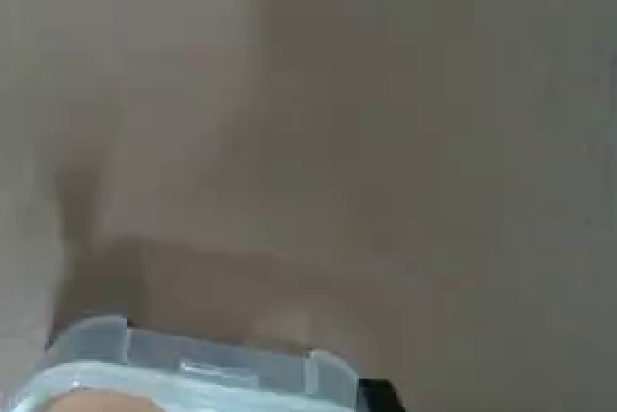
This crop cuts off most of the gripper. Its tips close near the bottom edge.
1. Where does the egg holder @ (195, 358) sit laterally compared with the fingertips (centimetres)? Leave out the unit. Count right as positive.
0.2
2. How far must the jaws travel forward to reach the level of the egg holder @ (195, 358) (centimetres)? Leave out the unit.
3.0
